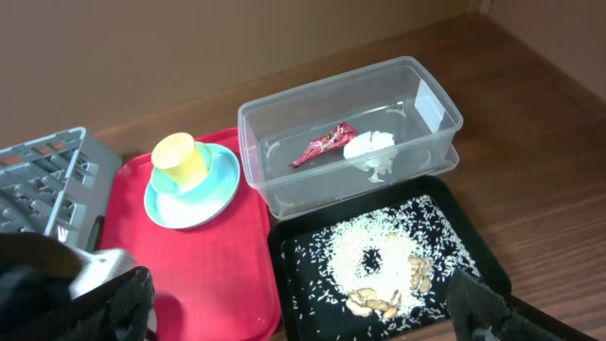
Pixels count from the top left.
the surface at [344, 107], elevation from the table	3.3 centimetres.
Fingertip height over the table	33.9 centimetres.
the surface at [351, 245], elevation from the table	0.0 centimetres.
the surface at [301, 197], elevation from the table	3.6 centimetres.
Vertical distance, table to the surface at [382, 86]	5.9 centimetres.
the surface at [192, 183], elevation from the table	3.6 centimetres.
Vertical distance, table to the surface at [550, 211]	0.0 centimetres.
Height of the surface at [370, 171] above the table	5.2 centimetres.
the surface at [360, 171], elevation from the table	5.9 centimetres.
